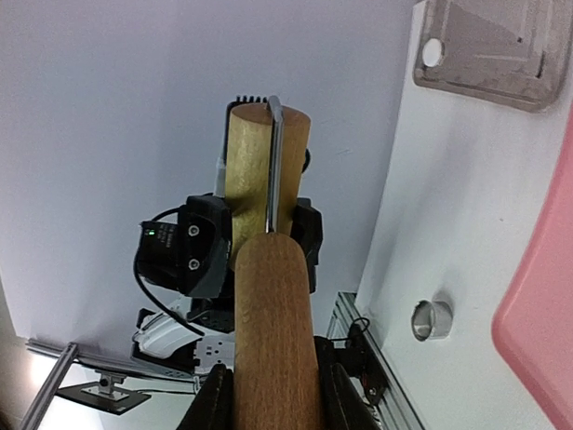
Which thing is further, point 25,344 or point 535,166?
point 25,344

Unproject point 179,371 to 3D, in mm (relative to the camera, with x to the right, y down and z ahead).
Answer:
(-178, 262, 473)

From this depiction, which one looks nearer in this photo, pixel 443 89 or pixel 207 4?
pixel 443 89

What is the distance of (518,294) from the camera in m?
0.286

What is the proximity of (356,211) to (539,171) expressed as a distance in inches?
17.72

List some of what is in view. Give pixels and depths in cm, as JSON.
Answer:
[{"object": "grey metal tray", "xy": [495, 47], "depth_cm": 33.5}]

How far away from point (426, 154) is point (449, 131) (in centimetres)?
7.2

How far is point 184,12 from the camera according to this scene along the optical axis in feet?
1.737

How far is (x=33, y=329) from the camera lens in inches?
27.58

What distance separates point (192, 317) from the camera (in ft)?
1.112

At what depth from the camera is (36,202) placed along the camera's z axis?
60.0cm

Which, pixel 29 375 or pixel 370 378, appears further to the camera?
pixel 29 375

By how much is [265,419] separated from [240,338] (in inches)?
1.21

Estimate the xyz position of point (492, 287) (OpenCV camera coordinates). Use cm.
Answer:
(25.2, 8.8, 33.1)

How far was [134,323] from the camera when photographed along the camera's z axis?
0.727 m

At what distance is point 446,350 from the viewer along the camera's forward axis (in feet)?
1.295

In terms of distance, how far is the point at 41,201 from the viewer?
0.602 metres

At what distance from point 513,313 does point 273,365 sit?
337mm
